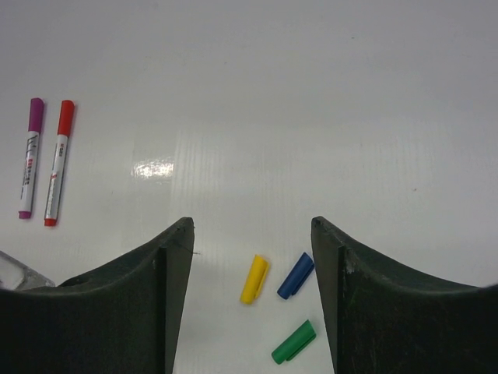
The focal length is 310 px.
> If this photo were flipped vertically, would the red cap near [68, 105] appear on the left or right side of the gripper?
left
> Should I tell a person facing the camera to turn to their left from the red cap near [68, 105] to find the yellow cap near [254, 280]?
yes
